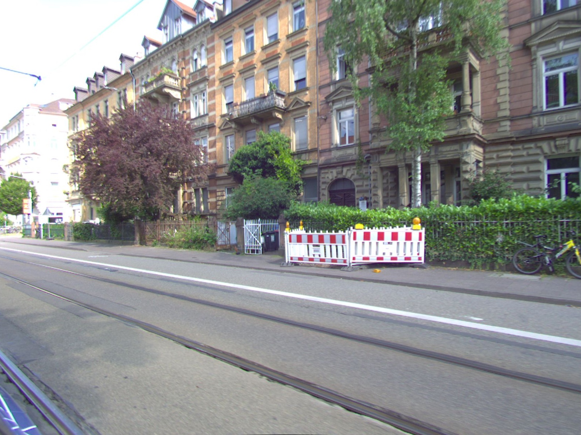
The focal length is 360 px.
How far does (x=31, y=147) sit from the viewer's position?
58582mm

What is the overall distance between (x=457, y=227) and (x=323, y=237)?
369 cm

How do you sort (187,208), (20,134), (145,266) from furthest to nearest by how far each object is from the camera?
(20,134), (187,208), (145,266)

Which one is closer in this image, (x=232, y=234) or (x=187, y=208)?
(x=232, y=234)

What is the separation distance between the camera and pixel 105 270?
450 inches

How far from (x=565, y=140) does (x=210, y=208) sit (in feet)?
69.6

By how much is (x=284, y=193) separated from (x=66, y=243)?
62.0 feet

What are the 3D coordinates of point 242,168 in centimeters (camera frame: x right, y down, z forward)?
(-292, -289, 2178)

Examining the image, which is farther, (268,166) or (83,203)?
(83,203)

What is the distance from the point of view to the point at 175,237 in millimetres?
19953

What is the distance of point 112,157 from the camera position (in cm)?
1923

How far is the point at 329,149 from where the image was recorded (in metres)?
19.8

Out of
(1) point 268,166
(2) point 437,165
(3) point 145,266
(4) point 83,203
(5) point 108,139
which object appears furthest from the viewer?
(4) point 83,203

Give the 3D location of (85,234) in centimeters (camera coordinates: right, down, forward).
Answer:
(-1543, 123, 2714)

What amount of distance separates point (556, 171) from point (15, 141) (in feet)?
259

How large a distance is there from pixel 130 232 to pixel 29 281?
15708mm

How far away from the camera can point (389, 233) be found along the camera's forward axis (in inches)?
405

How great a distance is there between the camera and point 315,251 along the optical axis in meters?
13.0

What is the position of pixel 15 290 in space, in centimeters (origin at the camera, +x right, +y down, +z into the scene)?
(-607, 158, 793)

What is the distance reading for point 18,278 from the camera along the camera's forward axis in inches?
395

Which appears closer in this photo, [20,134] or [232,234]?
[232,234]

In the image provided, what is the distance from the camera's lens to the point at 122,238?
77.1ft

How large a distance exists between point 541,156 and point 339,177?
8.92 metres
